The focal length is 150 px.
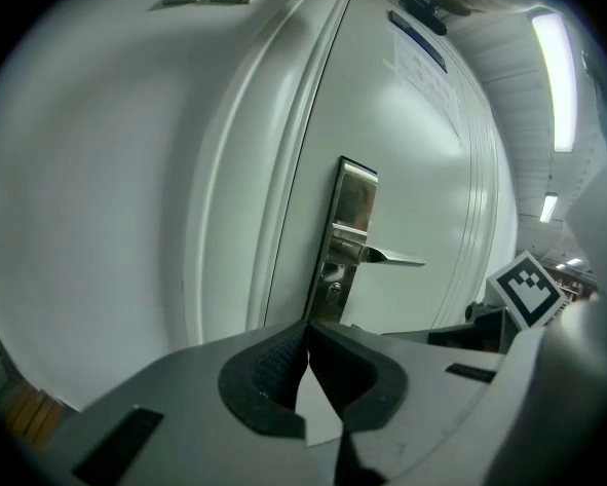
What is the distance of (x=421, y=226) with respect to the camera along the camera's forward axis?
292mm

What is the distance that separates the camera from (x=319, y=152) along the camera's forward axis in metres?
0.199

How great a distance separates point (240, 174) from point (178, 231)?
0.098m

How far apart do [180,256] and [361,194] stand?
0.253 metres

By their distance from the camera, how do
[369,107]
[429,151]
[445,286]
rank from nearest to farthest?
[369,107] < [429,151] < [445,286]

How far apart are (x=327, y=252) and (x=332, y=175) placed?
11.0 cm

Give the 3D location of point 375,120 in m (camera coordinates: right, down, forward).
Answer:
(0.124, -0.214, 0.216)

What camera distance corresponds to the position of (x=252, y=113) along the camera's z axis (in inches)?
5.85

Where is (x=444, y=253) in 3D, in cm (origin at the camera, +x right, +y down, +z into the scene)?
(39.1, 2.7, 34.4)

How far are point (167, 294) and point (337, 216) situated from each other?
25.0 centimetres

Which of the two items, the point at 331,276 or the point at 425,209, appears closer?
the point at 331,276

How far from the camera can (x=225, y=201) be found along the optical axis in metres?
0.162

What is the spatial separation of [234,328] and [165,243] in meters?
0.148

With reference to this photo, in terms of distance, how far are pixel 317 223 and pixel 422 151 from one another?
301mm

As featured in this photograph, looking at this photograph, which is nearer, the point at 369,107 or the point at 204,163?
the point at 204,163

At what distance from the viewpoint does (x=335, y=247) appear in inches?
8.47

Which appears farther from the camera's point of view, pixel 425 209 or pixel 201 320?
pixel 425 209

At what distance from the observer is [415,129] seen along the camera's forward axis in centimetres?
24.8

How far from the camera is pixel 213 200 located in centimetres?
15.6

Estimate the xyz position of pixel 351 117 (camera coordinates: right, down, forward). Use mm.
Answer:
(76, -201, 204)

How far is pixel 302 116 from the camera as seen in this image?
0.589ft

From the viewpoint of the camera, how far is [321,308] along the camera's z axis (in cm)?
23.2

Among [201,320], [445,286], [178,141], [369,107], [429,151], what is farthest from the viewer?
[445,286]
